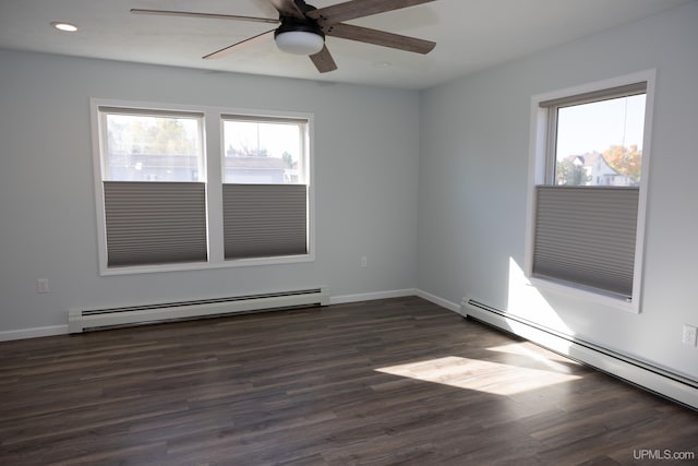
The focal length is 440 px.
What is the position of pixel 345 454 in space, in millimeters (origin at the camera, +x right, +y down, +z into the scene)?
(-20, 1160, 2289)

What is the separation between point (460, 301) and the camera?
188 inches

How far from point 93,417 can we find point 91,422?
61 mm

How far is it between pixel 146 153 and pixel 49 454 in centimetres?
285

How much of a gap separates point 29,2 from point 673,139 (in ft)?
13.5

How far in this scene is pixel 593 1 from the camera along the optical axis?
105 inches

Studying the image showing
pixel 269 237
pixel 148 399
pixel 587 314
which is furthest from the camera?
pixel 269 237

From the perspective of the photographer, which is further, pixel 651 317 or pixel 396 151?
pixel 396 151

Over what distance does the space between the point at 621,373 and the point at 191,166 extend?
417 cm

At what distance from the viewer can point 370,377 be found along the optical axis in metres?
3.21

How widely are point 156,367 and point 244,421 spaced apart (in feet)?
3.81

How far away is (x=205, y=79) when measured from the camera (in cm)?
439

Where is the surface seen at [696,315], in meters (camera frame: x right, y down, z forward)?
(2.16, 0.52, 2.72)

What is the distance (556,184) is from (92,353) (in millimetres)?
4165

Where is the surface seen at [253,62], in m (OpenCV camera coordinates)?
(-0.88, -1.58, 4.05)

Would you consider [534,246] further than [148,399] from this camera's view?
Yes

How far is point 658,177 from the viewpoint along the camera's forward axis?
288cm

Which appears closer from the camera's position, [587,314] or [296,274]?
[587,314]

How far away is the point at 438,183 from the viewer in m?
5.11

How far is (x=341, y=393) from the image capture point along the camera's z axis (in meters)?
2.96

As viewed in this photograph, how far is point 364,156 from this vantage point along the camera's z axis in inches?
204

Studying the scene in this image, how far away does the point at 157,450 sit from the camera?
7.62 feet

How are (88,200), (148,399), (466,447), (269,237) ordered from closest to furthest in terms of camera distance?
(466,447)
(148,399)
(88,200)
(269,237)
